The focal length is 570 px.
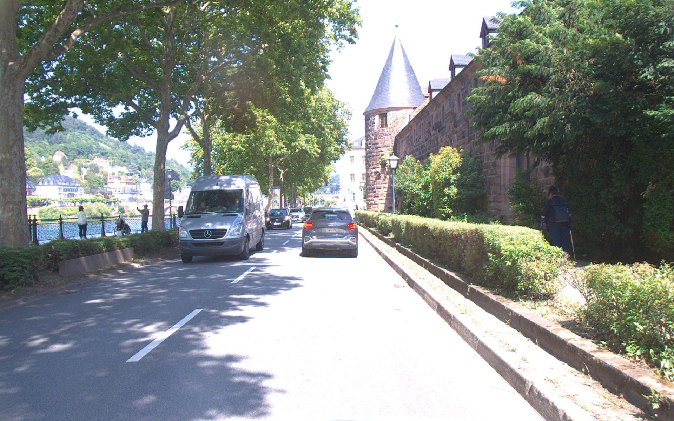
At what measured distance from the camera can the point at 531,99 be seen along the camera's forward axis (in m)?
12.2

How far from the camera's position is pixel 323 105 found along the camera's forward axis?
6053cm

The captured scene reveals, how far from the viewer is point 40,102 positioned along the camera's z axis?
94.4ft

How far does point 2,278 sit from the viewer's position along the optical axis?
34.1 feet

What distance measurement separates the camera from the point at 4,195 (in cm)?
1483

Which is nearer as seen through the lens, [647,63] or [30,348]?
[30,348]

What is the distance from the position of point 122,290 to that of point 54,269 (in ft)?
8.76

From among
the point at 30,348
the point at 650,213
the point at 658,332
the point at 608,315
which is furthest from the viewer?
the point at 650,213

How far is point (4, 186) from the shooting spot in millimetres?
14859

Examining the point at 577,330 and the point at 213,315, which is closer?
the point at 577,330

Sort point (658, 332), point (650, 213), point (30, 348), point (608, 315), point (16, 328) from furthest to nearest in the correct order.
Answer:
point (650, 213)
point (16, 328)
point (30, 348)
point (608, 315)
point (658, 332)

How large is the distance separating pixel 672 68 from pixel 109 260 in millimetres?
13846

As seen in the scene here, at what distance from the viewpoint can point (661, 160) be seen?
10.7m

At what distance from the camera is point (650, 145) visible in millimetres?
10885

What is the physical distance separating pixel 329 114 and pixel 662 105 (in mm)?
59597

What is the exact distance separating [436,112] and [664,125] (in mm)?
32007

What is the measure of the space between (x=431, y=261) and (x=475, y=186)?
17108 millimetres

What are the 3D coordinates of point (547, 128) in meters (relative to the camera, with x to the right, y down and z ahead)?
(4.47, -1.63, 12.33)

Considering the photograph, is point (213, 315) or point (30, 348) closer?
point (30, 348)

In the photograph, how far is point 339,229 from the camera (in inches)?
670

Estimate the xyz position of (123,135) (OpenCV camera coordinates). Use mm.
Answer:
(-15459, -4809, 40064)

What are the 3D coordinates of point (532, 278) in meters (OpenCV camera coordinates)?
(2.41, 0.87, 7.19)

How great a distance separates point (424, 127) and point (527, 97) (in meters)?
32.9
